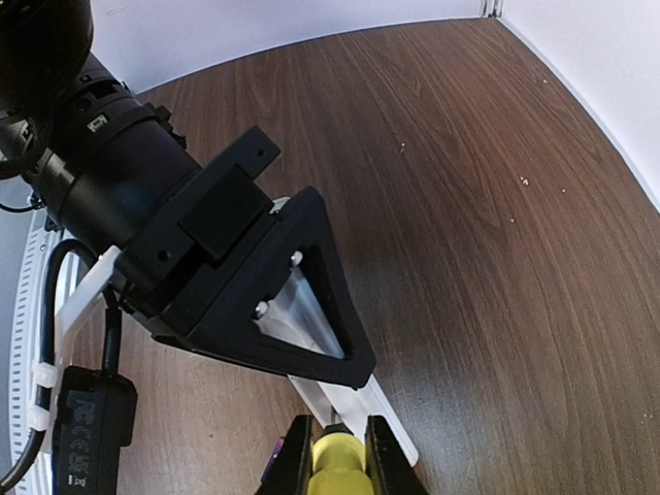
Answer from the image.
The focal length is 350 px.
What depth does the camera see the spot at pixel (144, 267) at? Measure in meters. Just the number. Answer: 0.080
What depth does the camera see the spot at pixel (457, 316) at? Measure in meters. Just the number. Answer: 0.283
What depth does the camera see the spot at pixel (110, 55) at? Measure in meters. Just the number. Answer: 0.466
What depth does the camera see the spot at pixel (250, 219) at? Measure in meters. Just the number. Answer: 0.102
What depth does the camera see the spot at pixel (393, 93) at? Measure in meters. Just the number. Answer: 0.417
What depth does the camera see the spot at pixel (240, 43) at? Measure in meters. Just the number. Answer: 0.504
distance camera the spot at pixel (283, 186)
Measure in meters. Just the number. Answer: 0.365
